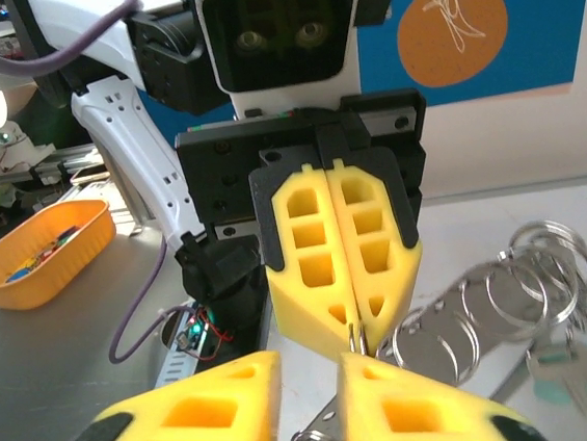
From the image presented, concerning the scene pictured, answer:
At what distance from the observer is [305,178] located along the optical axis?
13.7 centimetres

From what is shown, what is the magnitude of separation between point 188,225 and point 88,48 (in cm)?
18.4

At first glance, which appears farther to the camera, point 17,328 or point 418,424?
point 17,328

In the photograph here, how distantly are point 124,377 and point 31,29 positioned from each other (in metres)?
0.38

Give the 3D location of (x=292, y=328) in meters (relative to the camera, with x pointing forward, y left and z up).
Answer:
(0.130, 0.000, -0.034)

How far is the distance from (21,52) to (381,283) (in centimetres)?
45.6

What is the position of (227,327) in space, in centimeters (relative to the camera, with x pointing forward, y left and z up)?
(49.5, 8.0, -12.9)

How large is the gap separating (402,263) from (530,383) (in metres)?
0.35

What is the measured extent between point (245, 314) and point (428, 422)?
43.9 cm

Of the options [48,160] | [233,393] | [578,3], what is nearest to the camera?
[233,393]

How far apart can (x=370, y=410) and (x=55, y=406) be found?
21.16 inches

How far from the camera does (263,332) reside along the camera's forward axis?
1.665 ft

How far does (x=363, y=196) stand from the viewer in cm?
14.0

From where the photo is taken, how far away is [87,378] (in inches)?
19.85

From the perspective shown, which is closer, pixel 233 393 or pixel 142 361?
pixel 233 393

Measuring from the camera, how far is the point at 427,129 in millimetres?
693

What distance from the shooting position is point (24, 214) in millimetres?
3076

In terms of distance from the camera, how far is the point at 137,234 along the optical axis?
0.78 m

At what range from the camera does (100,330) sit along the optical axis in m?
0.57

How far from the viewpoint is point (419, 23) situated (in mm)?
600

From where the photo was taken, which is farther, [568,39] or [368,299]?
[568,39]

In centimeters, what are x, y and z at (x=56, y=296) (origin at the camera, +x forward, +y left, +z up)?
(66.1, 38.1, -12.3)

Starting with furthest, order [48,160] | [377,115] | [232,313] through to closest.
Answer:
[48,160] > [232,313] > [377,115]
